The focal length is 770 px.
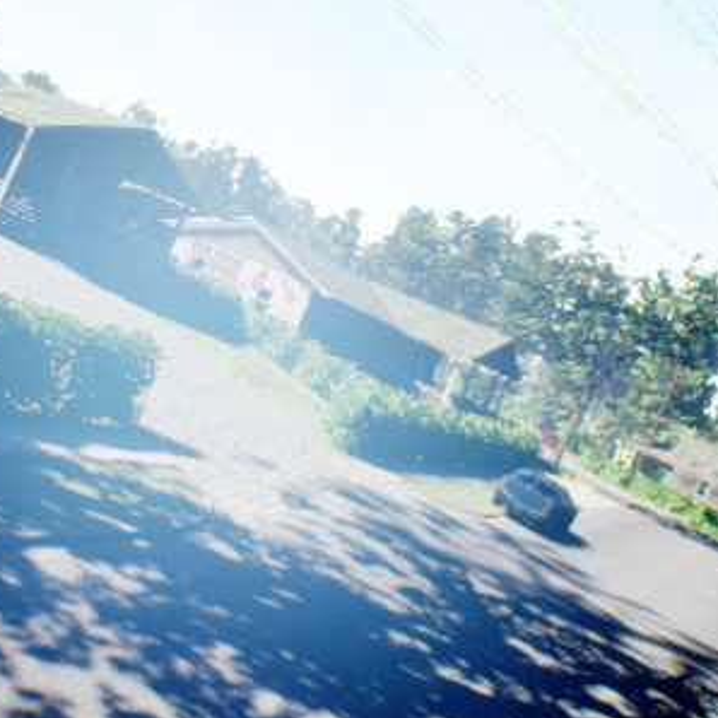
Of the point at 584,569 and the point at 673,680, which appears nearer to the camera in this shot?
the point at 673,680

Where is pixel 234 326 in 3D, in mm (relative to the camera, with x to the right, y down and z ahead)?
(-6245, -1730, 37686)

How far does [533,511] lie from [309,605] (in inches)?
658

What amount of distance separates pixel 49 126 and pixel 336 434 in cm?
1554

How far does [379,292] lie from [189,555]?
4282 centimetres

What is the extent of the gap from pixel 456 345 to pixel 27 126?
90.7ft

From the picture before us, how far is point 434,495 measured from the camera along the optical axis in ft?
81.1

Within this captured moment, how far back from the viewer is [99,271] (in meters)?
31.3

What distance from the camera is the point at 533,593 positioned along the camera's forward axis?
18971 millimetres

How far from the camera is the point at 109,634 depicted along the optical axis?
8142mm

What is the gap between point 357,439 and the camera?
79.6ft

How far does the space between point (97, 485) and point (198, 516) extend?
5.72ft

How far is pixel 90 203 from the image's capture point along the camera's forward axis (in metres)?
36.9

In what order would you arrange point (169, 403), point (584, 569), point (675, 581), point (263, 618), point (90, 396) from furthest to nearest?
point (675, 581) > point (584, 569) > point (169, 403) > point (90, 396) > point (263, 618)

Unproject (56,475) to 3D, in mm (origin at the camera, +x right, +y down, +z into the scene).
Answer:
(-4421, 1659, 11064)

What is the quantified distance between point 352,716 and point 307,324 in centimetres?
3175

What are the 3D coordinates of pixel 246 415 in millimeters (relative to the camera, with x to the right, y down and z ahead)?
(-3318, 1493, 22345)

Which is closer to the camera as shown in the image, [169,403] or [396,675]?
[396,675]

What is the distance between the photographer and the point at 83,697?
6979 mm

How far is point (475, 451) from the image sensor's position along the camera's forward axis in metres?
35.0

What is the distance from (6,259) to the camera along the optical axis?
24.0 metres

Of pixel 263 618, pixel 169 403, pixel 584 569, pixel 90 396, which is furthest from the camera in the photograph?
pixel 584 569

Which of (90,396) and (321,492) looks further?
(321,492)
